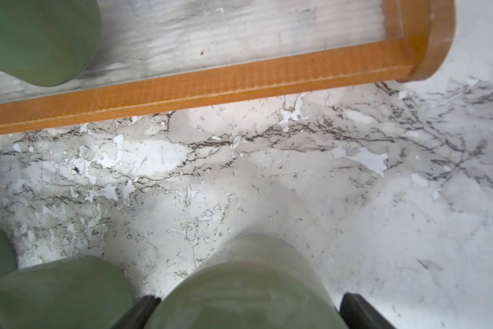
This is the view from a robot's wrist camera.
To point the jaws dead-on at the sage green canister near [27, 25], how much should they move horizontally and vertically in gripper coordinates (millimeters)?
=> It's 112 millimeters to the left and 102 millimeters up.
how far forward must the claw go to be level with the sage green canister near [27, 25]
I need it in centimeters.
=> About 7.1 centimeters, forward only.
